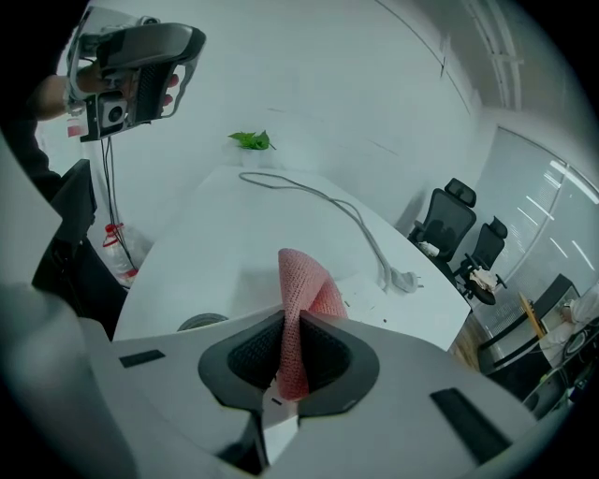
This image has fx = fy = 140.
> Find any strip. Give the pixel, then the depth in metres.
(374, 297), 0.152 meters
> Checking: how far is pixel (303, 155) from my camera right now?
Maybe 0.749 meters.
> depth from camera for pixel (172, 284)
Pixel (172, 284) sits about 0.136 meters away.
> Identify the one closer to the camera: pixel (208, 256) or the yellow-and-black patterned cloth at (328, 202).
I can't answer that: there isn't a yellow-and-black patterned cloth in the photo.
> How far is the cloth at (302, 290) from me, looking through this camera?
Depth: 0.103 meters.
